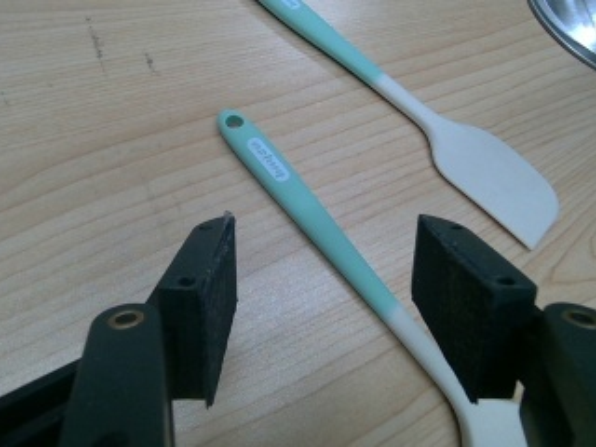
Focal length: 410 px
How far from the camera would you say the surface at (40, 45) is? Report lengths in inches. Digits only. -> 7
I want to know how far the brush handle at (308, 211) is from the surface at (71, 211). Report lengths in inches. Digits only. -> 4
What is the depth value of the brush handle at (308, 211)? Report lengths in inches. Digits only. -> 6
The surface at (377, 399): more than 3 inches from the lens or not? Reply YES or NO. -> YES
